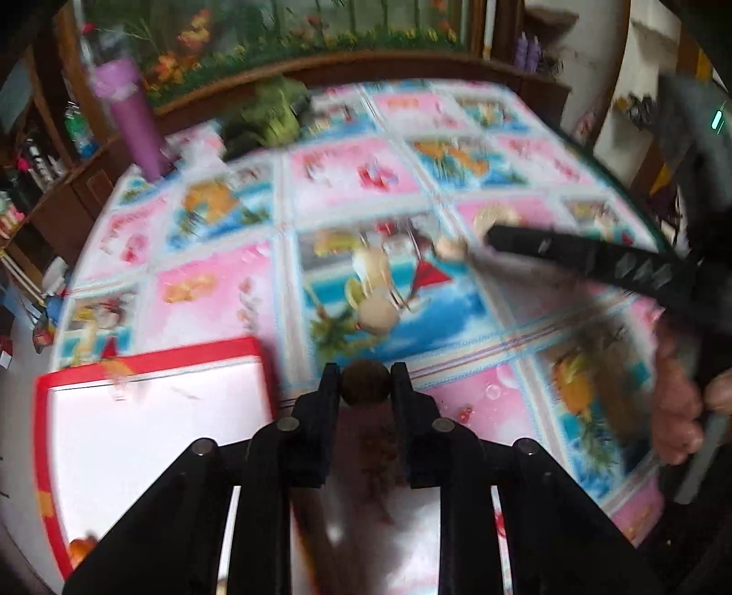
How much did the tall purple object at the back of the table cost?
I can't tell from the photo.
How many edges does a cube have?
Twelve.
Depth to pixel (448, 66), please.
Roughly 91.0 cm
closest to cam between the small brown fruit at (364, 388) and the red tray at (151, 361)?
The small brown fruit
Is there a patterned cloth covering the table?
Yes, there is.
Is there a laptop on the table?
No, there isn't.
